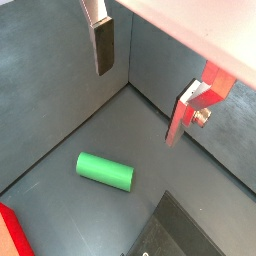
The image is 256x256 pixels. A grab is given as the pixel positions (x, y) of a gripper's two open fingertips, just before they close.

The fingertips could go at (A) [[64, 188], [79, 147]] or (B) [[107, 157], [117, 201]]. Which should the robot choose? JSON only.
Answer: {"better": "B", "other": "misses"}

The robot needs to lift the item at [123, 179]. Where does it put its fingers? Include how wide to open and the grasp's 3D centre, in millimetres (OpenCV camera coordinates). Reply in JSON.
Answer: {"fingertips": [[100, 202], [110, 151]], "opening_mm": 77, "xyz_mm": [-36, 64, 292]}

